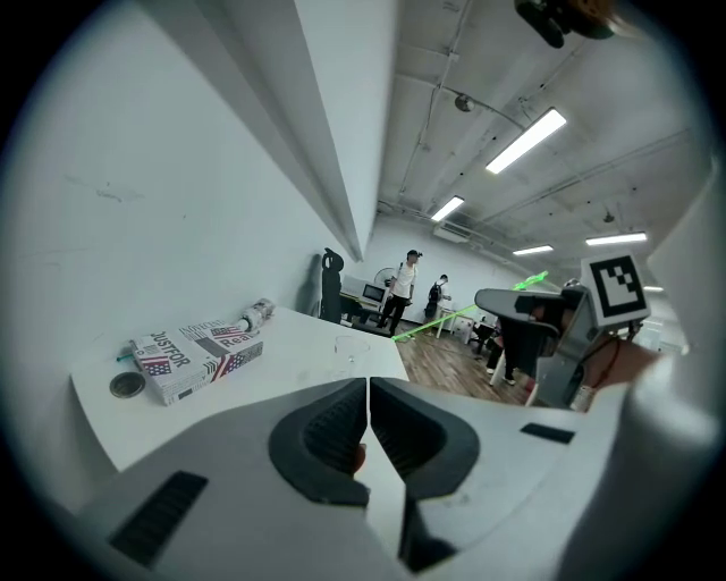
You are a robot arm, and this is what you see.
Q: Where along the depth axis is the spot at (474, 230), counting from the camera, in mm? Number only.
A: 4107
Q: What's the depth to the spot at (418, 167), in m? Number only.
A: 2.801
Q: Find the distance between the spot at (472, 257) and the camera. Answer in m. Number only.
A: 4.615
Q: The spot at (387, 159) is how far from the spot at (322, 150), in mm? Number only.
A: 2763
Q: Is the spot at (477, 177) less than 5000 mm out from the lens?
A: yes
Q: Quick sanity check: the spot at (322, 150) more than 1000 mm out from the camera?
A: no
